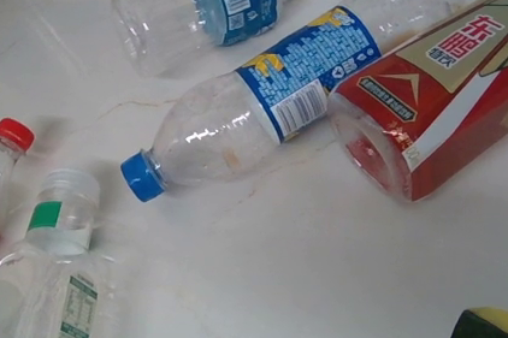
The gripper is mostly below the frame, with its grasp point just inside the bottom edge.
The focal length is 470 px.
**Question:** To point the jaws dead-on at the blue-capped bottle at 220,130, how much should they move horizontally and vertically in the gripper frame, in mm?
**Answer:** right 2, then down 39

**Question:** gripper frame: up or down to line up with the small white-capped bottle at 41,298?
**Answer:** down

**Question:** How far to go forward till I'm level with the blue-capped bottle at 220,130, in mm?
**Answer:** 191

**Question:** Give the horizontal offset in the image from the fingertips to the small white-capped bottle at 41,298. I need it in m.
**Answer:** left 0.097

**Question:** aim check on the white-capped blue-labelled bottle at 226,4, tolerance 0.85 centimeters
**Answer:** No

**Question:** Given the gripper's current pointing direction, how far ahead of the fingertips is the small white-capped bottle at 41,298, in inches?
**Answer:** 5.0

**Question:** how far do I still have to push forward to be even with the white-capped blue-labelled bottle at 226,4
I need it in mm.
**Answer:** 290

